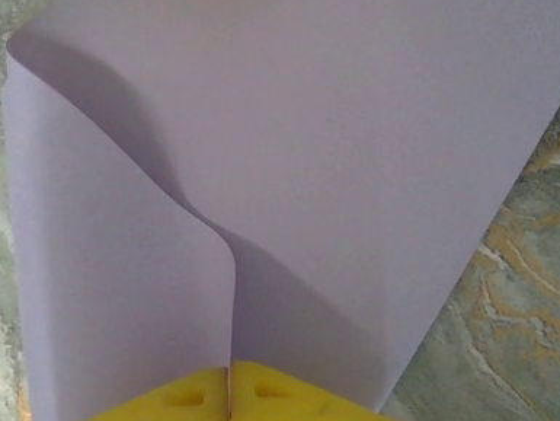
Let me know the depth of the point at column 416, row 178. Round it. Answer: 10 cm
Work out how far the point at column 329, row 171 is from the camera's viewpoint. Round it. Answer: 10 cm
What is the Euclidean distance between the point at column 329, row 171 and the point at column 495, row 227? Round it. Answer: 3 cm
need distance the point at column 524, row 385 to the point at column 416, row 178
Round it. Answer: 4 cm
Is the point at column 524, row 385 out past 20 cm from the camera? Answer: no
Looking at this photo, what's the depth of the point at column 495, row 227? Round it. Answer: 10 cm
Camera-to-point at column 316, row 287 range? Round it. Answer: 10 cm
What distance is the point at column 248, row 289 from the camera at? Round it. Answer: 10 cm
